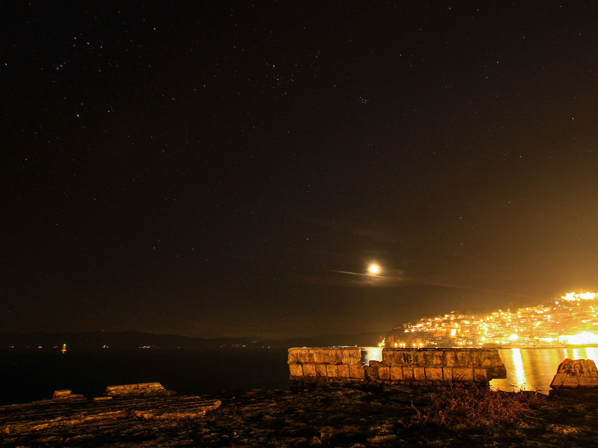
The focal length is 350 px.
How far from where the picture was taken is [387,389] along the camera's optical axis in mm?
7173

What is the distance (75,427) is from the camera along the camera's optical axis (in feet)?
15.7

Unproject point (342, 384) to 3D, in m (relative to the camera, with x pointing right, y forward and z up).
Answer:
(1.09, 8.26, -3.97)

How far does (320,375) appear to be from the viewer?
8.82 meters

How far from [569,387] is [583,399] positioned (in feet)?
4.78

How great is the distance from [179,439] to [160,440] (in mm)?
190

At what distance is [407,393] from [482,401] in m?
2.31

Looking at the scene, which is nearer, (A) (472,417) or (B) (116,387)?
(A) (472,417)

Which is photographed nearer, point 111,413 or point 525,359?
point 111,413

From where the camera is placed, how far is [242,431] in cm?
425

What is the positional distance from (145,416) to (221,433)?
1572mm

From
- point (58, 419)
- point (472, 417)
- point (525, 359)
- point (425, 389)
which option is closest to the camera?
point (472, 417)

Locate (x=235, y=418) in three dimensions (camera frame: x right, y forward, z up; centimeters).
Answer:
(-88, 493, -280)

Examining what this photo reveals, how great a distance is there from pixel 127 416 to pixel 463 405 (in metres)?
4.88

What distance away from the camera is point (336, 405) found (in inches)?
225

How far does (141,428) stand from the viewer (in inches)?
180

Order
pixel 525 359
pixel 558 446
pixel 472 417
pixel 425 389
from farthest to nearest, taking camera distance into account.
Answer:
pixel 525 359 > pixel 425 389 > pixel 472 417 > pixel 558 446

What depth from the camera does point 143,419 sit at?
5.12 m

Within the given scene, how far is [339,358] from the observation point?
28.6 ft

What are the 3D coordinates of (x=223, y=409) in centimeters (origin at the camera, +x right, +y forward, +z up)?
(-118, 564, -304)

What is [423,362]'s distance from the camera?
7809 millimetres

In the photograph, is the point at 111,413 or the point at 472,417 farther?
the point at 111,413

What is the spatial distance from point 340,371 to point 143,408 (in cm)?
471
